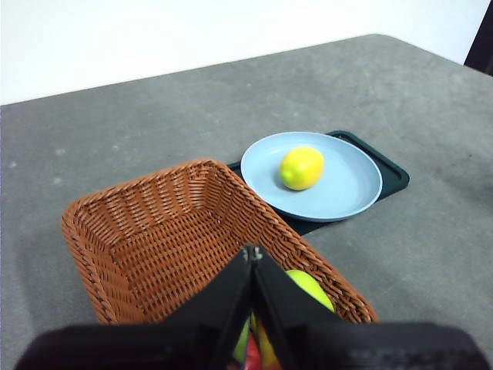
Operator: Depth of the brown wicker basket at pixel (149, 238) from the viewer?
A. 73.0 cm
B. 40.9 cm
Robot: B. 40.9 cm
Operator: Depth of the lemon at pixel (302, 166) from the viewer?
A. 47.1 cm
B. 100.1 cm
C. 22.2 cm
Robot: A. 47.1 cm
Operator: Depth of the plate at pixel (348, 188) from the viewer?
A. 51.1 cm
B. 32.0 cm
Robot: A. 51.1 cm
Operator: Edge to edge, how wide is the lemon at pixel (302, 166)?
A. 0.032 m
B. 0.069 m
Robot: B. 0.069 m
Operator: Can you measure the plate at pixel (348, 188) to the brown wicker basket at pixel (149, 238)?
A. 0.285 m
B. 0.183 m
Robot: A. 0.285 m
